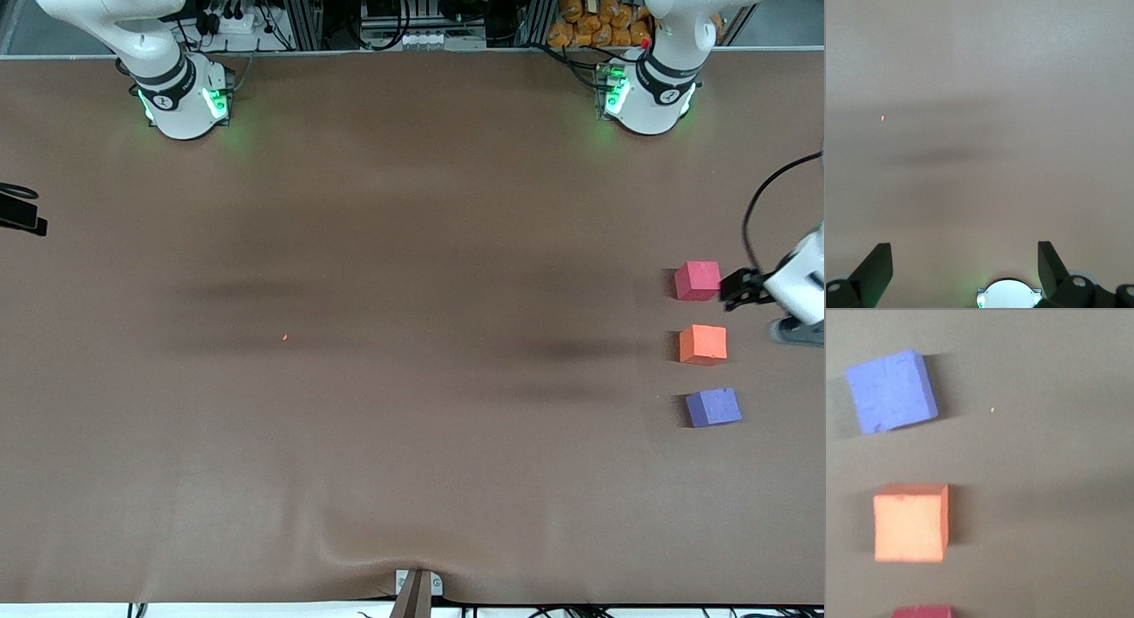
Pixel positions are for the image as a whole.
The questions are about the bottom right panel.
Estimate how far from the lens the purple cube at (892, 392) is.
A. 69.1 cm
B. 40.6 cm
B
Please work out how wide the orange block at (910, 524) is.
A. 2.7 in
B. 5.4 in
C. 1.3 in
A
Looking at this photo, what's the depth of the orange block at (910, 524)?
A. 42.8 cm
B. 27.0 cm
A
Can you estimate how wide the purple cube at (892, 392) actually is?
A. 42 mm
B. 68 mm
B
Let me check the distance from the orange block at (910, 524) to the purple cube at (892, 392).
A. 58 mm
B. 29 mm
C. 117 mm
C
